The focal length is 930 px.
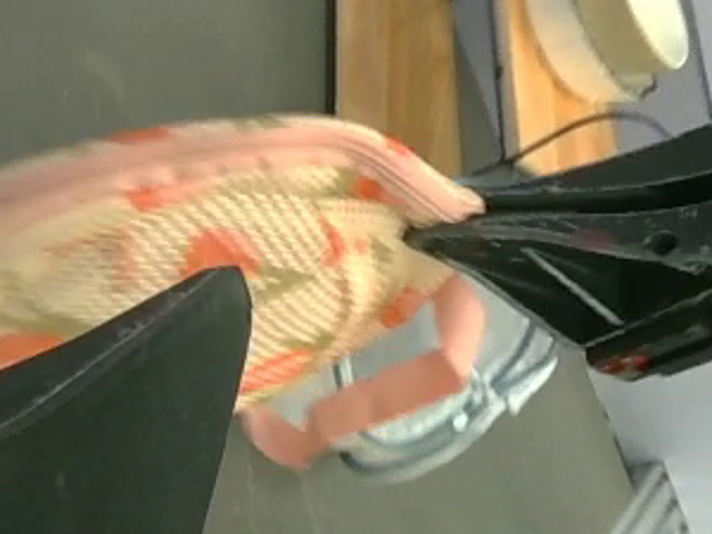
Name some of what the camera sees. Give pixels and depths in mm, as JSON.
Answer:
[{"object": "bag", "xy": [124, 240], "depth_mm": 243}]

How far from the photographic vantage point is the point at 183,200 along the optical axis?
0.789 ft

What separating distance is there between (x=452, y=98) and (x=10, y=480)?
30.64 inches

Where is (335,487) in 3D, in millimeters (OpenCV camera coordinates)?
(-11, 144, 639)

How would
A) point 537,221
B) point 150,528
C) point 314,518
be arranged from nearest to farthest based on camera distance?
point 150,528, point 537,221, point 314,518

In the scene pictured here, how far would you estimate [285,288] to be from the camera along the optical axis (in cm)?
27.5

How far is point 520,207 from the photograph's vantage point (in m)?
0.296

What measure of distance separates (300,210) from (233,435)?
1.150 ft

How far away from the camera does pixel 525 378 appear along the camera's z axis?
560mm

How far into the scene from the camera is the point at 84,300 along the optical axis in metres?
0.256

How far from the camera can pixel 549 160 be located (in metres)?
0.621

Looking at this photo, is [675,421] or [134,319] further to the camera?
[675,421]

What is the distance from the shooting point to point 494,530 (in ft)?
2.469

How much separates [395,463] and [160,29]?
0.317 metres

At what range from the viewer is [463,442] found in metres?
0.546

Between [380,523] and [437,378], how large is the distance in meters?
0.356

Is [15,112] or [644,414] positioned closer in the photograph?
[15,112]

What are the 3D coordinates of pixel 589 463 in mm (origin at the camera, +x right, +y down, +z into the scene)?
(225, 189, 890)
